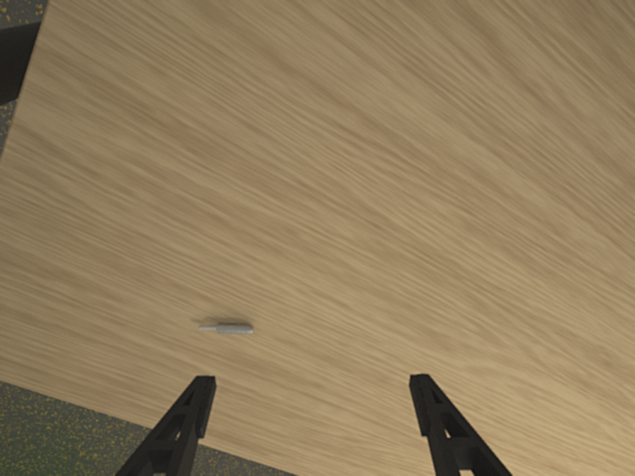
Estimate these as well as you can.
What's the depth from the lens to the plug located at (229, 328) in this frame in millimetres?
405 millimeters.
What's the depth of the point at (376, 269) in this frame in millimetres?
386 millimeters.
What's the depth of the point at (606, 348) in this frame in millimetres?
457 millimeters.
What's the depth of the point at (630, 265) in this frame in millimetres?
398 millimeters.
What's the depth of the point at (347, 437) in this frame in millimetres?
521 millimeters.
